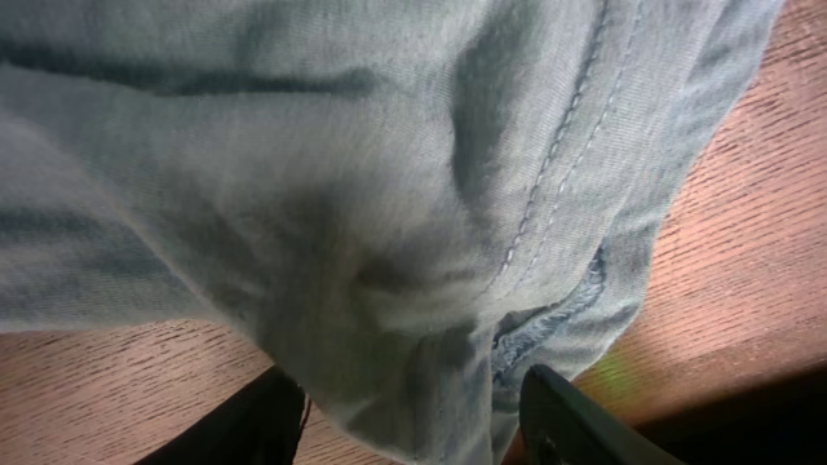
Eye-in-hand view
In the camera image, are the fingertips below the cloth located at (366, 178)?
yes
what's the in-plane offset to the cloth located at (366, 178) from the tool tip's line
left by 0.8 centimeters and up by 4.7 centimeters
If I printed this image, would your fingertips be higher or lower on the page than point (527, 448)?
higher
